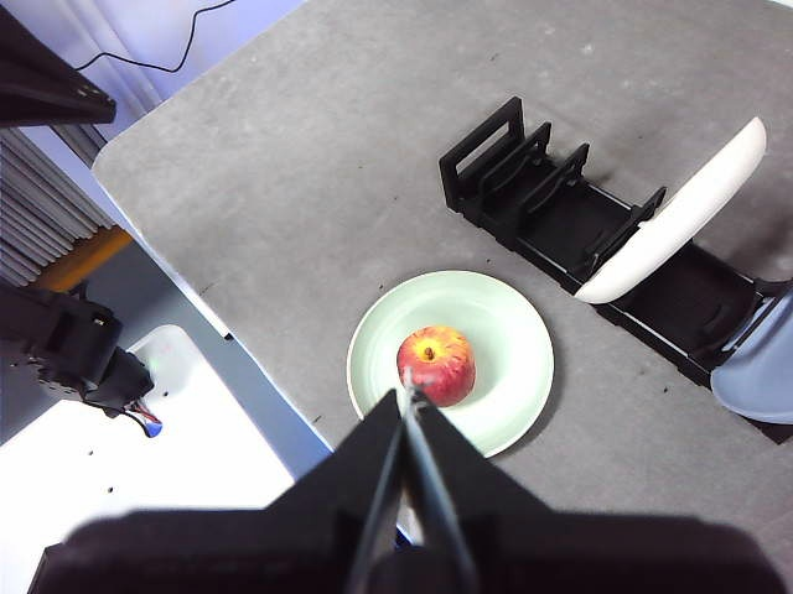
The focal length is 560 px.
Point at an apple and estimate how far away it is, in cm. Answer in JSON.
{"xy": [436, 353], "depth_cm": 50.5}
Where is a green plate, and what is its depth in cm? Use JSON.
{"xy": [499, 322], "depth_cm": 57.0}
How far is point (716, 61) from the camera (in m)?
0.698
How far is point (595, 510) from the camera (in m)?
0.477
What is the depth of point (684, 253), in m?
0.562
